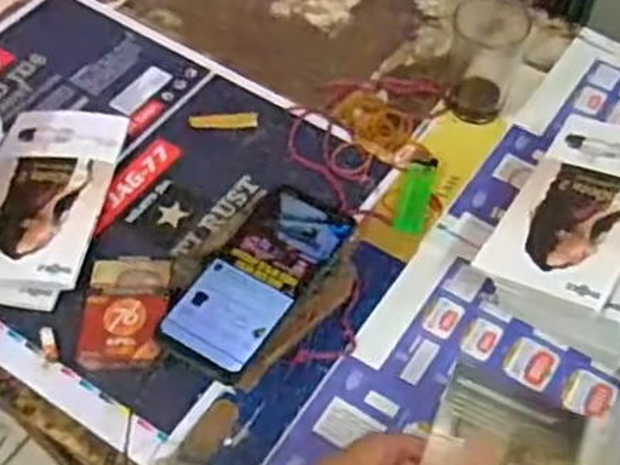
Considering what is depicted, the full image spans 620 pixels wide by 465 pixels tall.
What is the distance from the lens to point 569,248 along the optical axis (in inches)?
23.37

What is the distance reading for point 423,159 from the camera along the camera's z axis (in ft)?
2.332

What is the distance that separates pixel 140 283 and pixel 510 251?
282mm

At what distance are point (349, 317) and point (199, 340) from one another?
0.123 meters

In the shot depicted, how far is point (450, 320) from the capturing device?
0.625 metres

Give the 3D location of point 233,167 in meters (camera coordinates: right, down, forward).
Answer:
(-0.066, -0.057, 0.723)

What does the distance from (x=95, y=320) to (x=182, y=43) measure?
12.68 inches

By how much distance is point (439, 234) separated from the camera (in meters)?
0.668

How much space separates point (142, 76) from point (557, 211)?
40.4 centimetres

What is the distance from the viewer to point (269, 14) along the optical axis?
82.5 centimetres

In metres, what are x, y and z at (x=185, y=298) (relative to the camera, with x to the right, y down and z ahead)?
(-0.088, 0.047, 0.579)

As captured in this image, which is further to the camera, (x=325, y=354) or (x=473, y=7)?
(x=473, y=7)

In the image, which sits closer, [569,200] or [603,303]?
[603,303]

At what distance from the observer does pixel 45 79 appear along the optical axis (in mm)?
792

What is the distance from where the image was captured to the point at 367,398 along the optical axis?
23.35 inches

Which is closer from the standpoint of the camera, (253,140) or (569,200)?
(569,200)

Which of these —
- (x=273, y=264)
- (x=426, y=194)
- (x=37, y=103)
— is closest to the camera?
(x=273, y=264)

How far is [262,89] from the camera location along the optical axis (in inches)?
30.33

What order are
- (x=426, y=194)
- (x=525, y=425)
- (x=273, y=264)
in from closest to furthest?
(x=525, y=425)
(x=273, y=264)
(x=426, y=194)

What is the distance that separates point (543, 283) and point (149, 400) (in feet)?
0.986

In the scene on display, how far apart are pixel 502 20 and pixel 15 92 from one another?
1.543 ft

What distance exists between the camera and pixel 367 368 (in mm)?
604

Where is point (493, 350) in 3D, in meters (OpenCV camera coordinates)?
(0.140, 0.090, 0.609)
